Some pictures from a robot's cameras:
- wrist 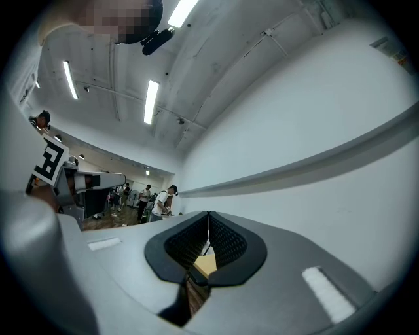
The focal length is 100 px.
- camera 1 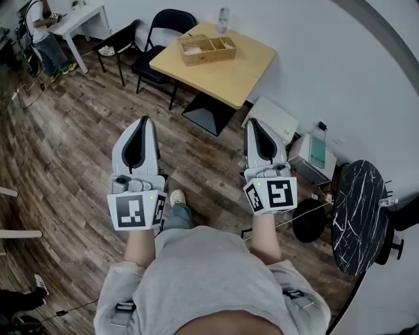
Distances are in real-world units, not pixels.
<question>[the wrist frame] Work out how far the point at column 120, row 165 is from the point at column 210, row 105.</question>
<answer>6.36 m</answer>
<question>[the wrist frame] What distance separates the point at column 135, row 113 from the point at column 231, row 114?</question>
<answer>3.11 m</answer>
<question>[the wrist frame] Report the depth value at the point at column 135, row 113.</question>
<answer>2.54 m</answer>
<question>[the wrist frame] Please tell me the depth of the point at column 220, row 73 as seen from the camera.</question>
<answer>1.44 m</answer>
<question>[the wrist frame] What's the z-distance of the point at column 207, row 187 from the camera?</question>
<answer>1.72 m</answer>
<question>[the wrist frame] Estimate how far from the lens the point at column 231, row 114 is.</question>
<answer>1.63 m</answer>
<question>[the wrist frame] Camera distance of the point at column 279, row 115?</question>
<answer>0.82 m</answer>
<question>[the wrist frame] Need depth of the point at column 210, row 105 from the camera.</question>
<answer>1.91 m</answer>
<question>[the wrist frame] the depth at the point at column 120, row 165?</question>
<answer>4.71 m</answer>
